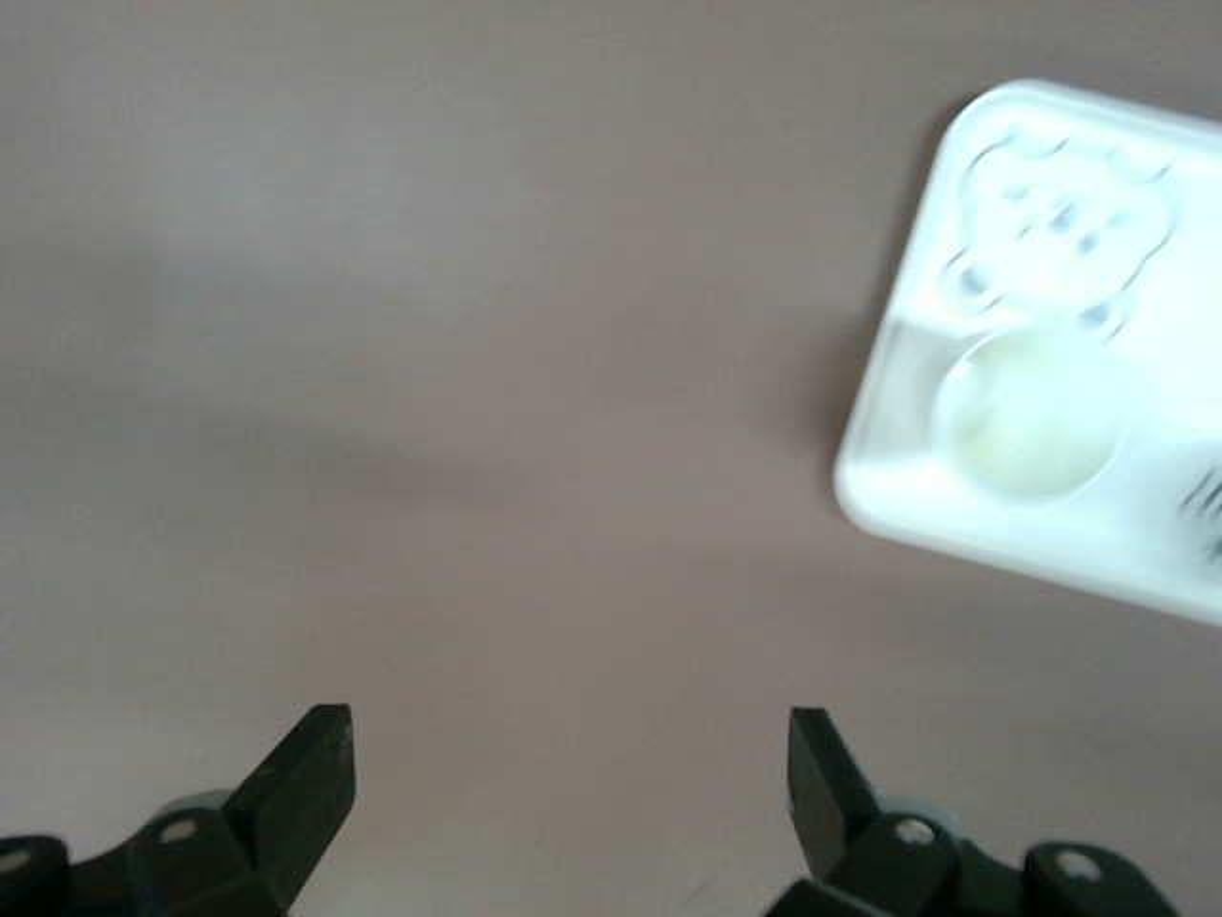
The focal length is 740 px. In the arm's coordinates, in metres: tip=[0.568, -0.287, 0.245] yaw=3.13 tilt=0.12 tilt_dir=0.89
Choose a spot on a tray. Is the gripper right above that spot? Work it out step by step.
Tray: pixel (1033, 434)
Where the gripper would land: (631, 499)
Gap right in the picture: about 0.205 m
Gap up in the picture: about 0.036 m
Picture right, in the arm's axes = (cos(yaw), sin(yaw)) = (cos(3.13), sin(3.13)) = (-1.000, 0.012)
Picture up, in the arm's axes = (-sin(yaw), cos(yaw)) = (-0.012, -1.000)
Move = gap right * picture right + gap up * picture up = 0.205 * (-1.000, 0.012) + 0.036 * (-0.012, -1.000) = (-0.205, -0.034) m
Target = tip + move = (0.568, -0.287) + (-0.205, -0.034) = (0.363, -0.321) m
Distance to move = sqrt((-0.205)^2 + (-0.034)^2) = 0.208 m
Lined up (within 0.02 m)? 0.208 >= 0.02, so no
